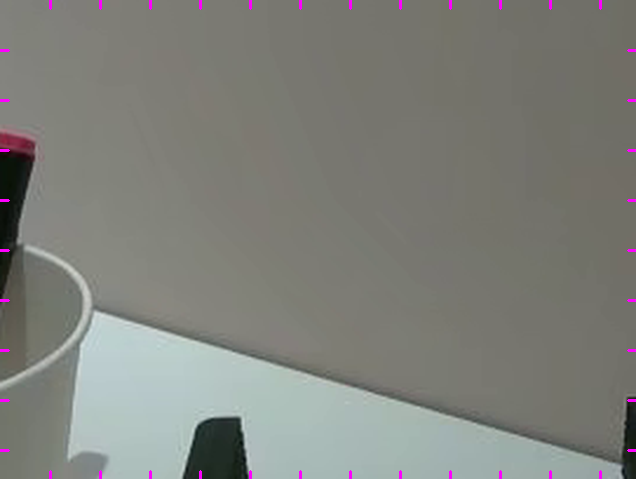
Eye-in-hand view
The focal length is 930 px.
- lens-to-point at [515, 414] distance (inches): 16.6
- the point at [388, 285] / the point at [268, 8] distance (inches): 5.2
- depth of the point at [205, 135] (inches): 16.6
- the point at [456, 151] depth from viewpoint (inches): 14.8
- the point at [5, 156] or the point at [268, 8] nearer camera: point at [5, 156]
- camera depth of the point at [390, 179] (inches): 15.6
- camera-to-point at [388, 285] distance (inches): 16.5
